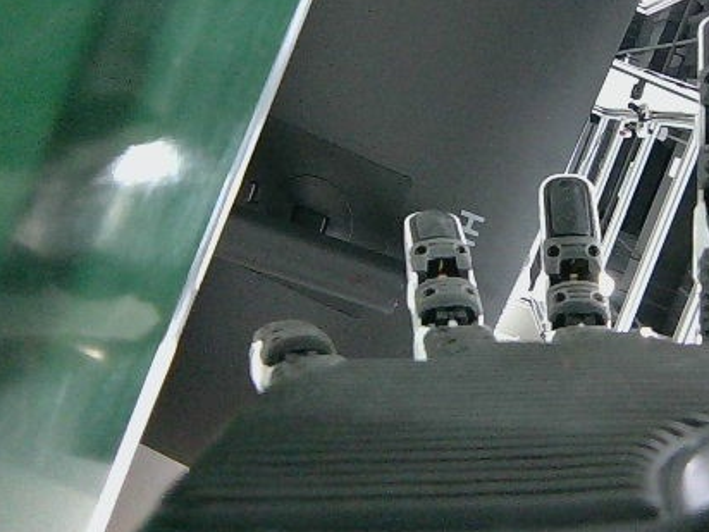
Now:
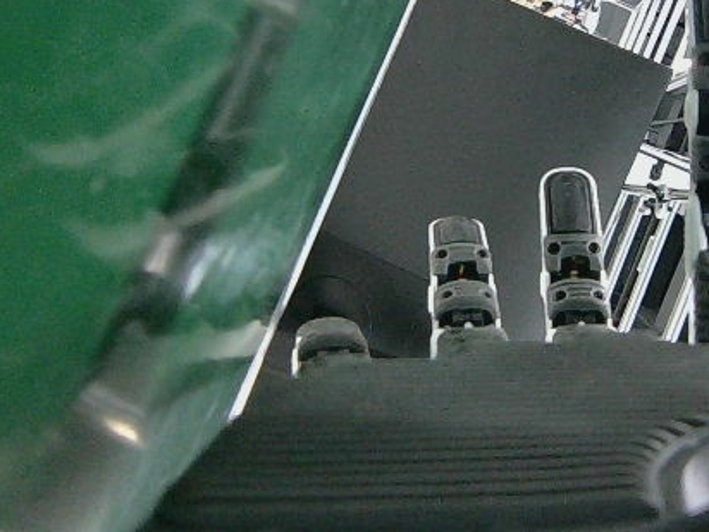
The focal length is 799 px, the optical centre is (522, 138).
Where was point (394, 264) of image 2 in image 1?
[371, 159]
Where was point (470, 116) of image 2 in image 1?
[449, 7]
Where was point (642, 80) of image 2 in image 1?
out of view
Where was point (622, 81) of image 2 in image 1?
out of view
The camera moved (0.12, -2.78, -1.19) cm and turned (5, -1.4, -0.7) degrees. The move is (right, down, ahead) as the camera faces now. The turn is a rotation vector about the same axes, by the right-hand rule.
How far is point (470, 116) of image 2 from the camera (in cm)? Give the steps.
Match in image 1: (449, 7)
Lens distortion: small
With the camera's turn undone = (449, 7) rotated by (-5, 1.4, 0.7) degrees = (470, 77)
Parallax in y = 77 - 116 = -39 px
Pixels from centre = 77 - 138 = -61 px
Depth = (focal length * move down - pixels from centre * move ahead) / parallax = (799 * (-2.78) - (-61) * (-1.19)) / (-39) = (-2221.22 - 72.59) / (-39) = -2293.81 / (-39) = 58.8 cm
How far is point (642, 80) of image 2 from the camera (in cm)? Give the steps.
Match in image 1: out of view, so can't triangulate
Depth by eye ~ 56.7 cm
